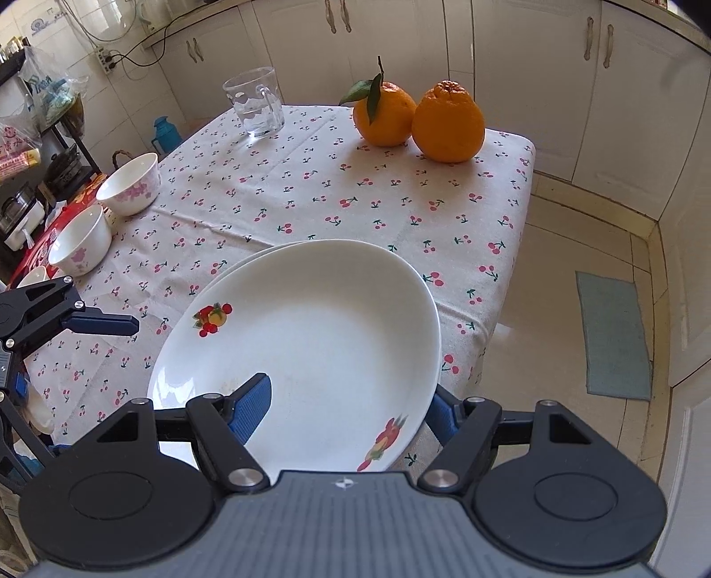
[INFO] the point at (209,109) z-depth: 151.4 cm
[INFO] the point at (569,204) z-depth: 95.2 cm
[INFO] the point at (611,330) z-depth: 70.2 cm
[INFO] the point at (354,142) z-depth: 38.8 cm
